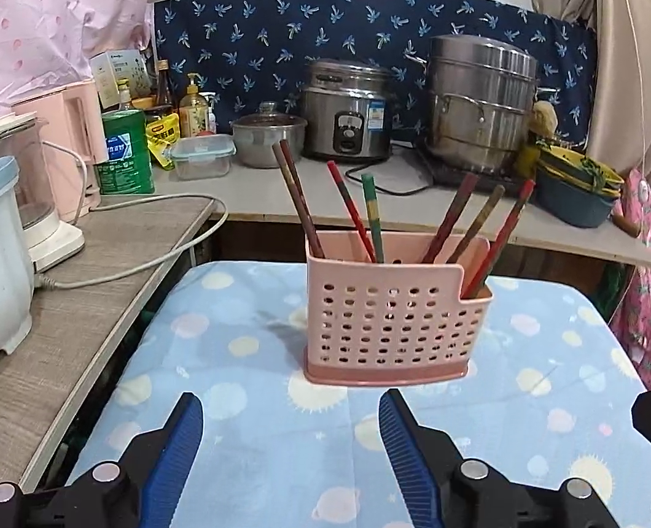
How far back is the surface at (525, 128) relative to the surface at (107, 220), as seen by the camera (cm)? 22.4 cm
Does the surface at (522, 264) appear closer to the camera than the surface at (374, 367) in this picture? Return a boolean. False
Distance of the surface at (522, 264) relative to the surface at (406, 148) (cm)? 53.5 cm
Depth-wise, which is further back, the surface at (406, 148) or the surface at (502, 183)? The surface at (406, 148)
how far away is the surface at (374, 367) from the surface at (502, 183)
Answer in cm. 66.2 cm
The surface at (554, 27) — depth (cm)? 86.8 cm
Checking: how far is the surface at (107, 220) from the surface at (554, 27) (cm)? 134.6 cm
